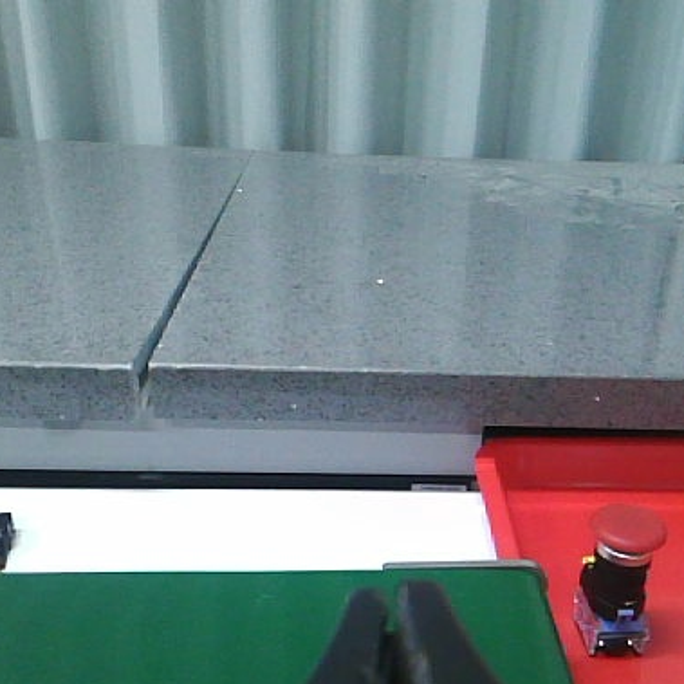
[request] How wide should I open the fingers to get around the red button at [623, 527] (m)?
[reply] 0.038 m
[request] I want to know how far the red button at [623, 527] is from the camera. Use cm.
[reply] 45.5 cm
